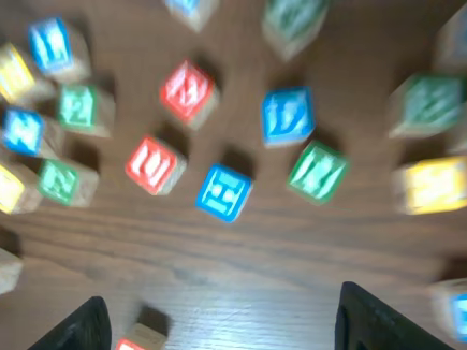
Suppose the camera were aimed squarely at the cube at x=228, y=186. Which way, left or right, should it pan to center the yellow block at x=439, y=178? Format: JSON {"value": "right"}
Suppose the yellow block at x=439, y=178 stays put and the cube at x=228, y=186 is blown toward it. Would the cube at x=228, y=186 drift to the right in the photo? Format: JSON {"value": "yes"}
